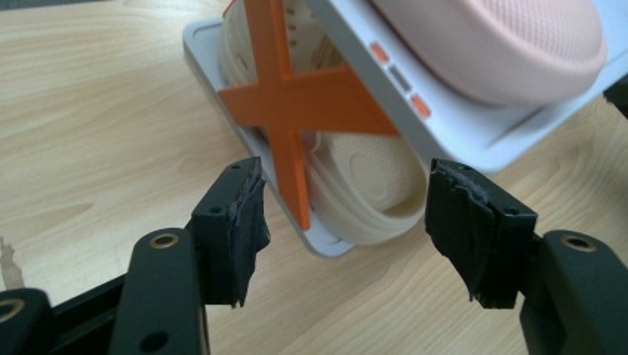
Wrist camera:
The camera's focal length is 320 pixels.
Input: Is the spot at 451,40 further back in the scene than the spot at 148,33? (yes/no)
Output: no
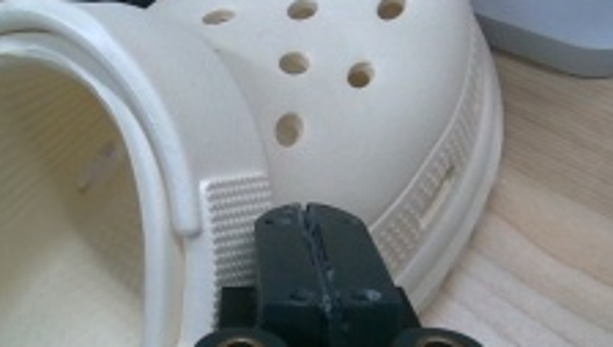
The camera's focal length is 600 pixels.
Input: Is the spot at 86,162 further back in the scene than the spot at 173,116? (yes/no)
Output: yes
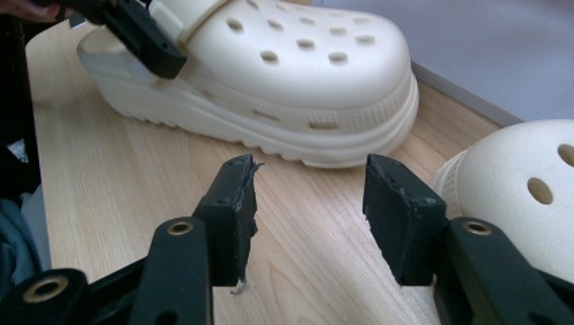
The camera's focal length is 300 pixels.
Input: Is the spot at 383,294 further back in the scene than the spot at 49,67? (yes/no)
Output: no
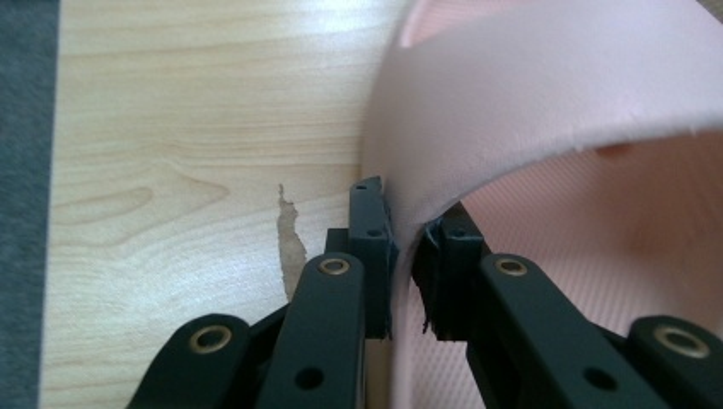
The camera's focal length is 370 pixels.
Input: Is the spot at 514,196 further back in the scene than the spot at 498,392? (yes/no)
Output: yes
